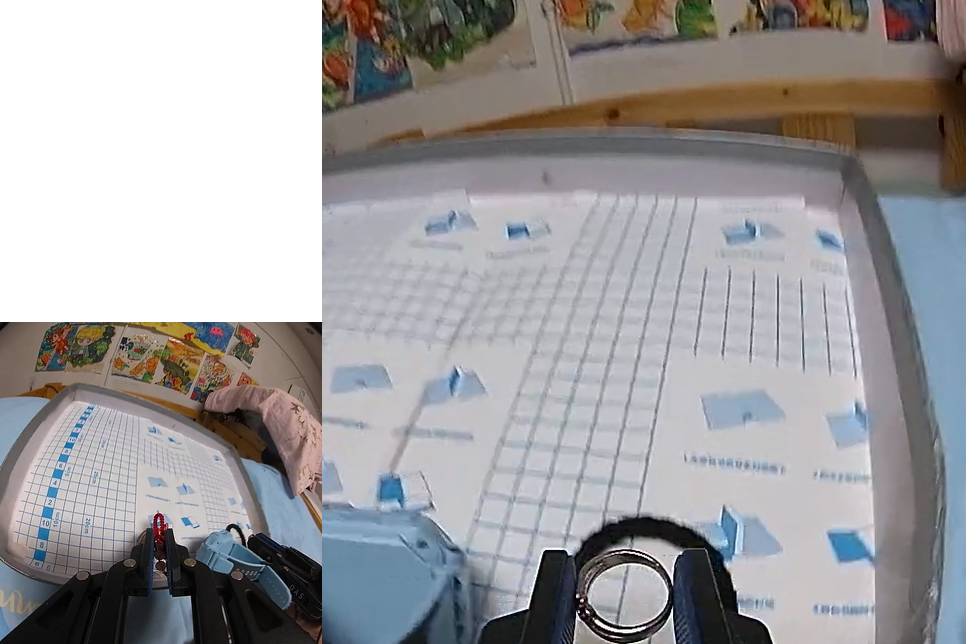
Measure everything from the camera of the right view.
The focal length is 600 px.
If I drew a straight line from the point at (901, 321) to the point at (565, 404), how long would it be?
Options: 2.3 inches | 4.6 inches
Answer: 4.6 inches
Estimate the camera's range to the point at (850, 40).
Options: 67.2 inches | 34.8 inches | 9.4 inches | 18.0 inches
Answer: 34.8 inches
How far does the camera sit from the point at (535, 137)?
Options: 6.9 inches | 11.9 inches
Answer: 11.9 inches
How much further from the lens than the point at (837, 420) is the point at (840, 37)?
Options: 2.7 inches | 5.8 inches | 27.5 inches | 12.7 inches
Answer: 27.5 inches
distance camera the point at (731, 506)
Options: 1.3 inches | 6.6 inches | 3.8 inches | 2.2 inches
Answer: 6.6 inches
